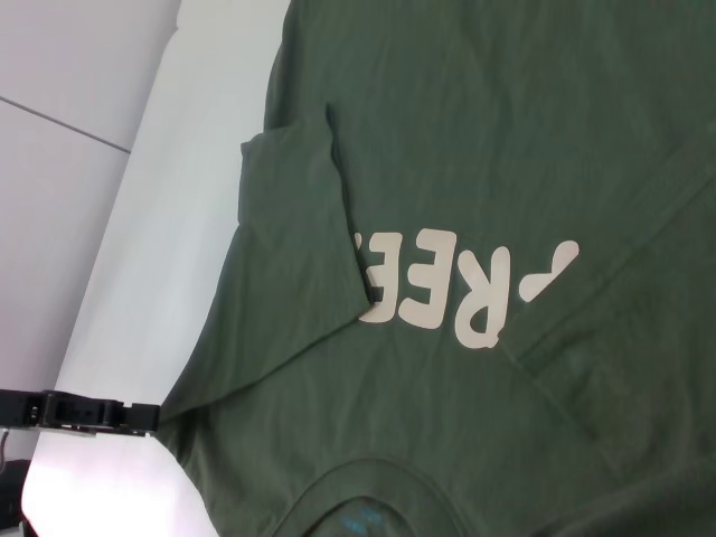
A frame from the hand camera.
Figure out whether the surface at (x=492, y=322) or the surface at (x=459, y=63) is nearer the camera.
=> the surface at (x=492, y=322)
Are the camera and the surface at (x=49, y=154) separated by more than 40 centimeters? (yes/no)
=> yes
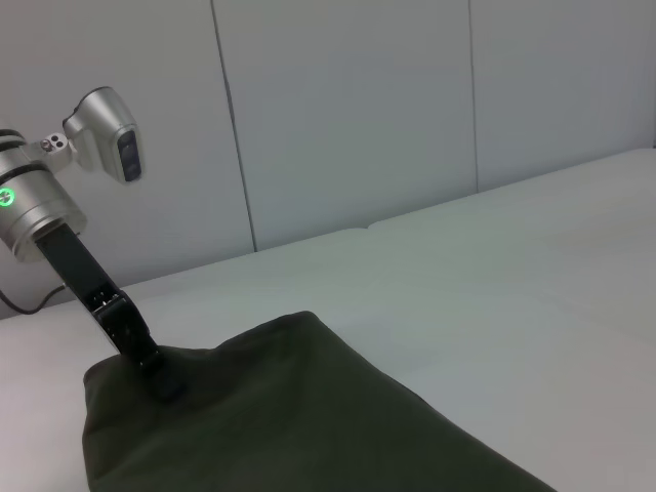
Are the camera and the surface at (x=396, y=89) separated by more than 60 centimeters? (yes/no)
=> yes
